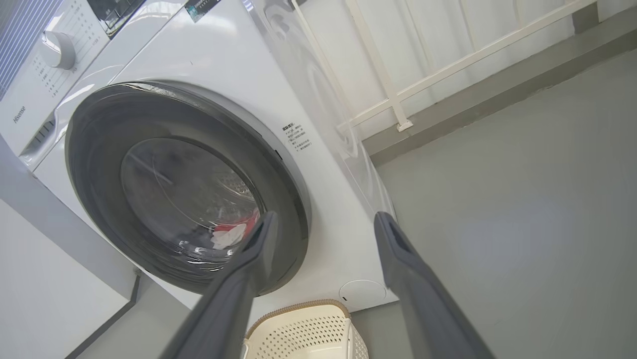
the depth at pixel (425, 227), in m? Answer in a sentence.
The range from the camera to pixel (425, 227) is 0.685 m.
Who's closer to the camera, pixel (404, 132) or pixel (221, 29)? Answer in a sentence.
Looking at pixel (404, 132) and pixel (221, 29), what sits nearer the lens is pixel (221, 29).
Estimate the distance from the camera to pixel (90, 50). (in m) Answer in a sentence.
The distance from the camera to pixel (90, 50) is 0.356 m.
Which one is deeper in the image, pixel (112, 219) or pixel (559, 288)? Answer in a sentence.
Depth comparison of pixel (559, 288) and pixel (112, 219): the farther is pixel (112, 219).
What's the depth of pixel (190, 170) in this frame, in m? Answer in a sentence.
The distance between the lens and pixel (190, 170) is 0.487 m.
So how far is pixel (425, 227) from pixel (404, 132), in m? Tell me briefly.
Straight-line distance, pixel (425, 227) to pixel (404, 132): 0.477 m.
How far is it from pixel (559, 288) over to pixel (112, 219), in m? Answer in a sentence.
Pixel (559, 288) and pixel (112, 219) are 0.850 m apart.
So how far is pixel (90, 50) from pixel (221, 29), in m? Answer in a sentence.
The distance separating pixel (90, 50) and pixel (221, 29) is roughly 0.223 m.
